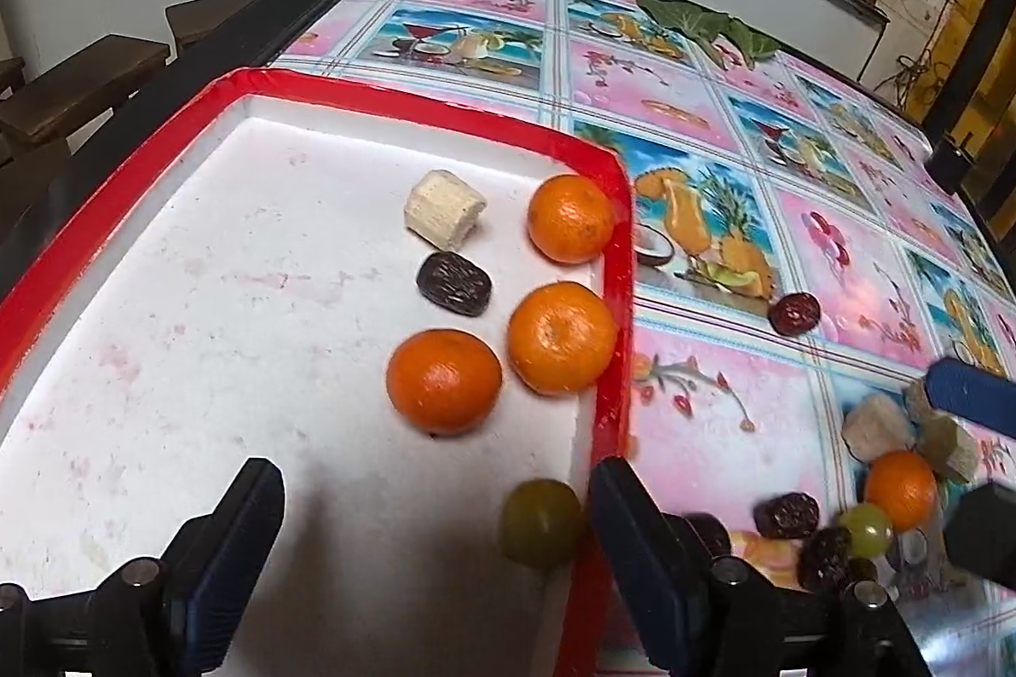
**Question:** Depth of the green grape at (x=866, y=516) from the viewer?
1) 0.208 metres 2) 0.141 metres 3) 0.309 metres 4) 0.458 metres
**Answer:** 2

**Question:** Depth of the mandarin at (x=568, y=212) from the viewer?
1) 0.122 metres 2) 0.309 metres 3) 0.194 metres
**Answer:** 3

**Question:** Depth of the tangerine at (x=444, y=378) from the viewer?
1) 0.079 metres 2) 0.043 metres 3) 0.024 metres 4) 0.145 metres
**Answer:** 4

